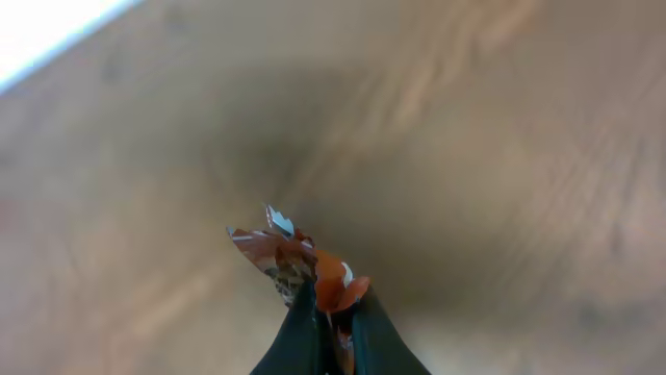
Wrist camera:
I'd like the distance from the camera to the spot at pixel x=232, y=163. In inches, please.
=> ~11.4 inches
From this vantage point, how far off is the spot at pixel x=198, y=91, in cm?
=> ~32.1 centimeters
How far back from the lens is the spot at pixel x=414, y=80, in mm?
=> ~300 millimeters
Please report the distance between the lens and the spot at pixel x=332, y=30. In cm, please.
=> ~32.9 centimeters
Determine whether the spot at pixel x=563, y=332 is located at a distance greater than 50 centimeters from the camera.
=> No
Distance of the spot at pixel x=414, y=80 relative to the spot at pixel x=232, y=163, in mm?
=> ~176 millimeters
